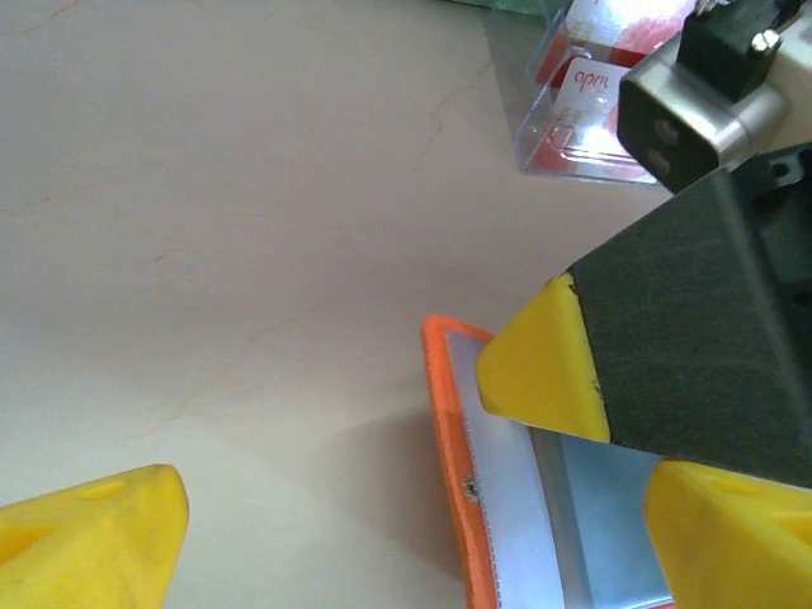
> To get to the card holder @ <447, 419>, which way along the depth axis does the credit cards @ <590, 76> move, closer to the camera or farther from it?
closer
> Is the card holder @ <447, 419> positioned more than 3 centimetres off the gripper's forward line of sight?
no
> Given the credit cards @ <590, 76>, is the card holder @ <447, 419> left or right of it in the image?
left
> For the card holder @ <447, 419> to reach the credit cards @ <590, 76>, which vertical direction in the image does it need to move?
up
